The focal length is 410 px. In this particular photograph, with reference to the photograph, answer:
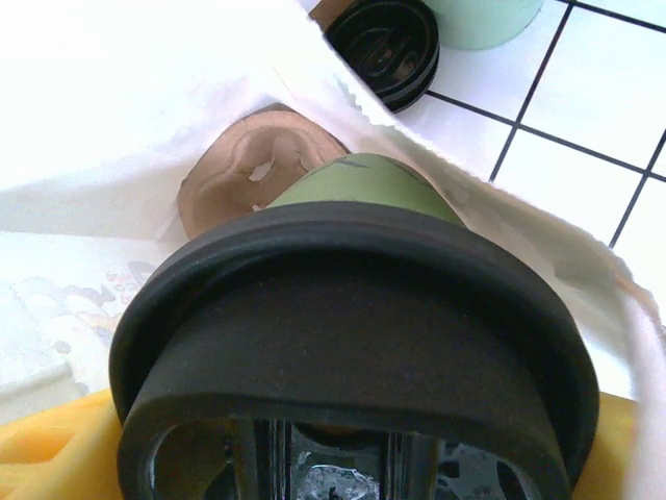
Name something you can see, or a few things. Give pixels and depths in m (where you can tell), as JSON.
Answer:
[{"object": "black lid", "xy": [385, 47], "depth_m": 0.316}, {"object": "takeout coffee", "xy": [354, 188]}]

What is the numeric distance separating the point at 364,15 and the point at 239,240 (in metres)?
0.317

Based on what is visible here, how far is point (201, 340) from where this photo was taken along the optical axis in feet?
0.186

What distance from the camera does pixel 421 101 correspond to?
331mm

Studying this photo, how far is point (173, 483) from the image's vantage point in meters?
0.067

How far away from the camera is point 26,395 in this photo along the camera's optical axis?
1.266 ft

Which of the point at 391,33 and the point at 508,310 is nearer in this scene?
the point at 508,310

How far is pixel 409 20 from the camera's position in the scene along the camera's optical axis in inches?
11.94

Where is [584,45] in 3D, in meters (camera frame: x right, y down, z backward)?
(0.191, -0.159, -0.309)

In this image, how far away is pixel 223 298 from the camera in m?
0.062

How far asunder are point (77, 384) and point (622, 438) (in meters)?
0.434

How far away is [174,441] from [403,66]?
0.309 metres

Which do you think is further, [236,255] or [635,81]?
[635,81]

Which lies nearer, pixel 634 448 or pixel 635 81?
pixel 634 448

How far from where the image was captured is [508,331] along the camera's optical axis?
0.062 m

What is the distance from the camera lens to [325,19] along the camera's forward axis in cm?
31.0

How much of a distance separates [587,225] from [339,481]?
31.0 centimetres

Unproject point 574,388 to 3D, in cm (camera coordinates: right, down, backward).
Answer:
(3.7, 2.1, -6.3)
